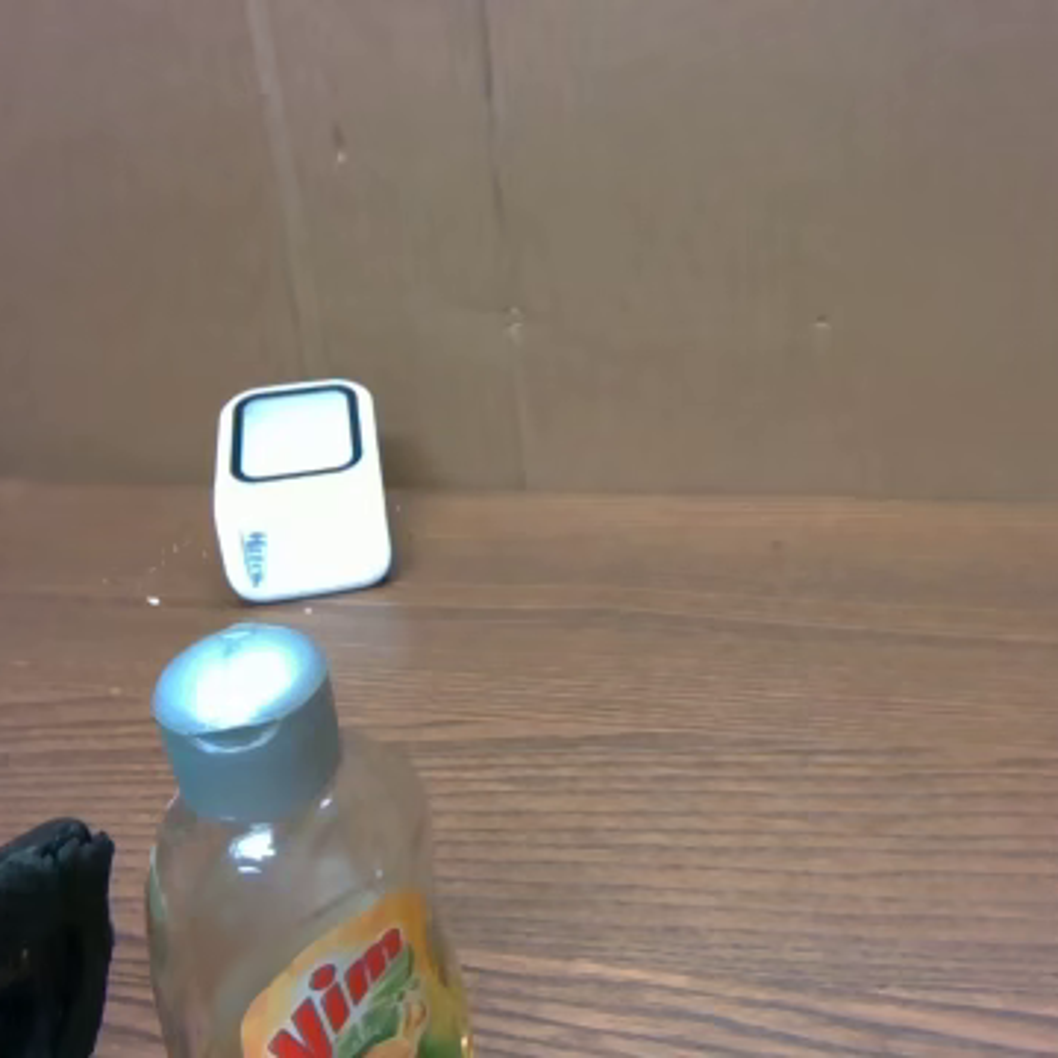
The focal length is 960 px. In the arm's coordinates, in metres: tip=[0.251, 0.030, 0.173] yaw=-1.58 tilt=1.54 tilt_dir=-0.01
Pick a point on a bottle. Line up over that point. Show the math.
Bottle: at (295, 880)
Spot straight below the gripper: below the image
Error right in the image ~ -0.063 m
Error up in the image ~ 0.061 m
Image right, in the arm's axes = (cos(yaw), sin(yaw)) = (cos(-1.58), sin(-1.58)) = (-0.009, -1.000)
Image up, in the arm's axes = (-sin(yaw), cos(yaw)) = (1.000, -0.009)
Move = error right * image right + error up * image up = -0.063 * (-0.009, -1.000) + 0.061 * (1.000, -0.009) = (0.062, 0.062) m
Target = tip + move = (0.251, 0.030) + (0.062, 0.062) = (0.313, 0.092) m
Distance to move = sqrt(0.062**2 + 0.062**2) = 0.088 m
Lined up to begin with (within 0.02 m)? 0.088 >= 0.02, so no
